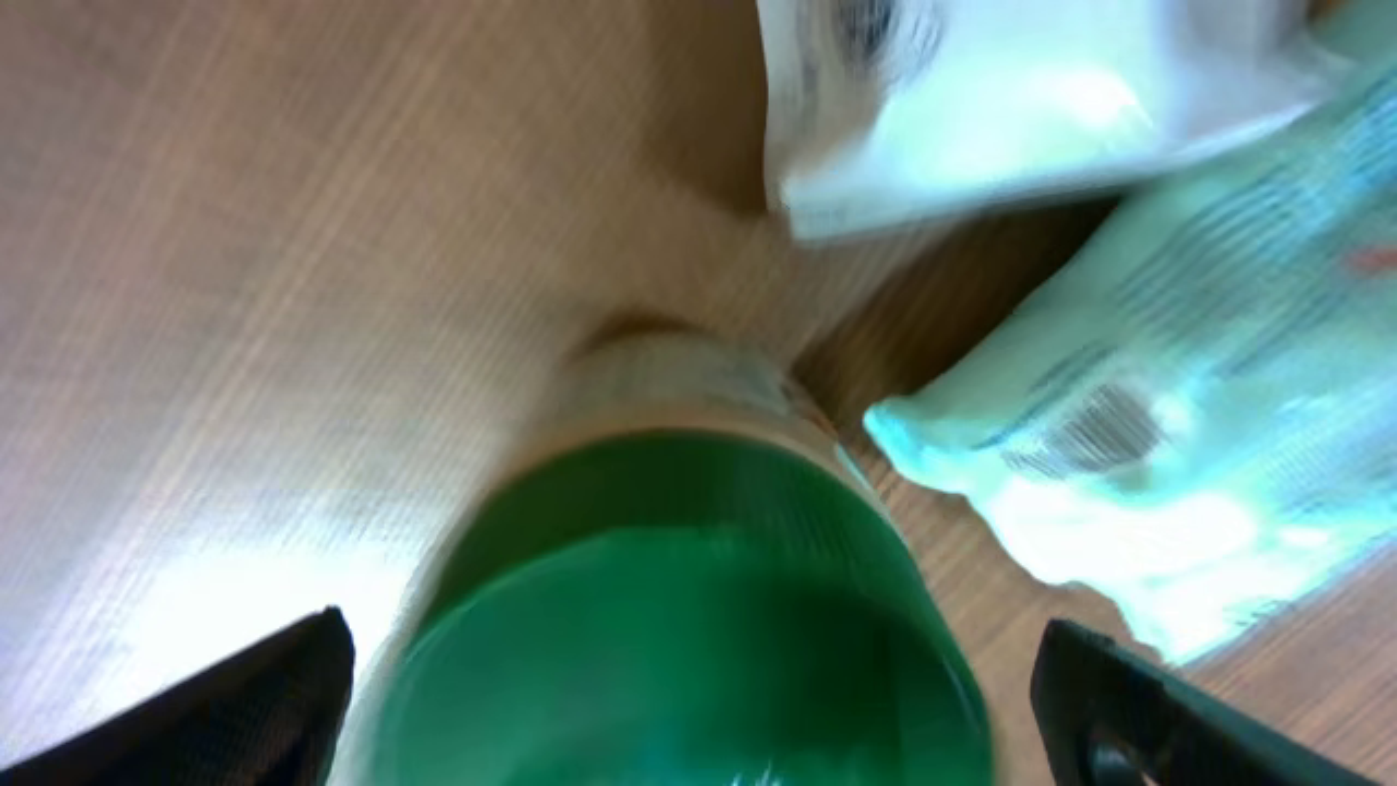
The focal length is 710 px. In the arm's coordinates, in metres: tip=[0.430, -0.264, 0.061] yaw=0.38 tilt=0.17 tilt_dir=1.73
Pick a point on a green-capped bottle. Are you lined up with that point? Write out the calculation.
Green-capped bottle: pixel (677, 623)
Going straight down, the gripper lands at: (682, 479)
Gap right in the picture ≈ -0.002 m
Gap up in the picture ≈ 0.020 m (measured parallel to the ground, though from here the point appears below the landing spot)
Picture right, in the arm's axes = (cos(yaw), sin(yaw)) = (cos(0.38), sin(0.38)) = (0.929, 0.371)
Picture up, in the arm's axes = (-sin(yaw), cos(yaw)) = (-0.371, 0.929)
Move = gap right × picture right + gap up × picture up = -0.002 × (0.929, 0.371) + 0.020 × (-0.371, 0.929) = (-0.009, 0.018) m
Target = tip + move = (0.430, -0.264) + (-0.009, 0.018) = (0.421, -0.246) m
Distance to move = √((-0.009)² + 0.018²) = 0.02012 m
Lined up (within 0.02 m)? 0.02012 ≥ 0.02, so no
